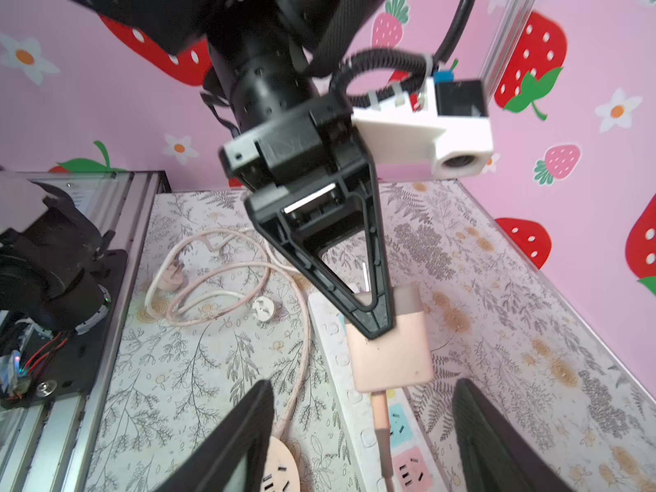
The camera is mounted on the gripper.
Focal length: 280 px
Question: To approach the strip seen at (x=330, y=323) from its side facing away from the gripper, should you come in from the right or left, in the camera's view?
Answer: left

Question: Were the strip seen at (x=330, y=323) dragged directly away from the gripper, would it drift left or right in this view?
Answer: left

